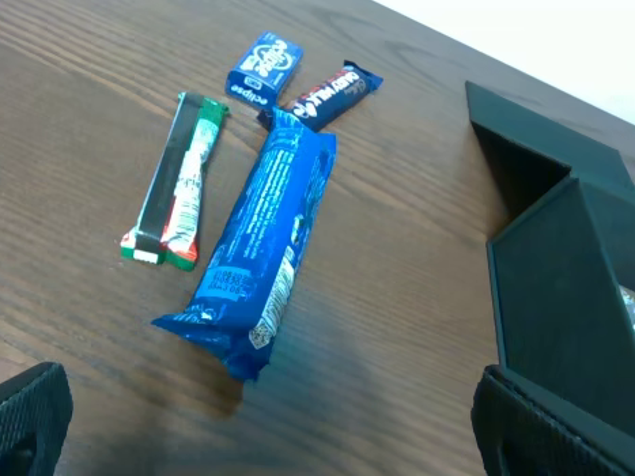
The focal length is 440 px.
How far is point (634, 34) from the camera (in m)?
0.52
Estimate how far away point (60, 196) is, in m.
0.24
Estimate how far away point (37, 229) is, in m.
0.23
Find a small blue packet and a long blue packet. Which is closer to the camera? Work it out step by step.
Small blue packet: at (257, 79), depth ≈ 32.7 cm
Long blue packet: at (227, 321), depth ≈ 18.7 cm
Compare the depths: 18.7 < 32.7
Answer: long blue packet
